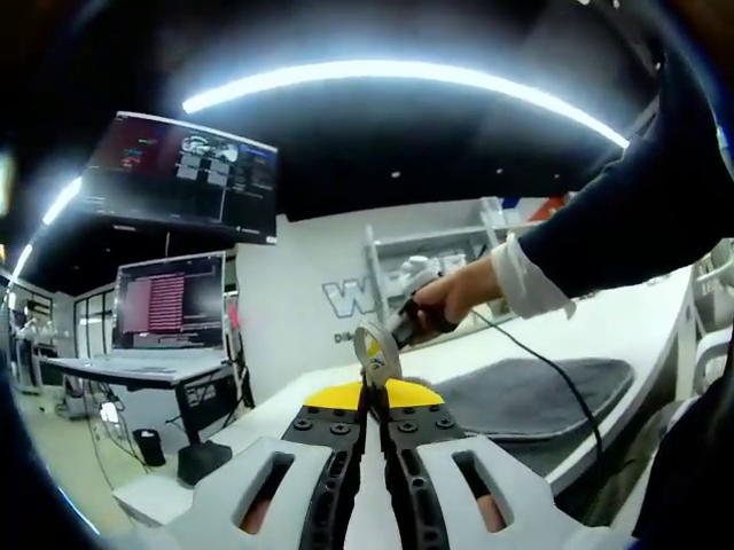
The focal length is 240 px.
How much farther off is the point at [401, 167] than the point at [376, 86]? Round it.
Answer:
1.1 m
Is the gap between the camera and the point at [450, 227] smaller than 1.4 m? True or false?
Answer:
False
How far away does the point at [395, 118] sit from the point where this was shot? Round it.
Answer:
2.1 m
which one is more distant the point at [490, 80] or the point at [252, 342]
Answer:
The point at [252, 342]
Tell me the distance from the camera to the point at [213, 319]. Round it.
Answer:
0.4 m
In three-dimensional space, how far apart are the point at [376, 86] and the point at [490, 80]? Round it.
Answer:
1.0 m
Give the 3D distance separating the point at [252, 342] and the point at [213, 319]. Round it.
Answer:
2.4 m
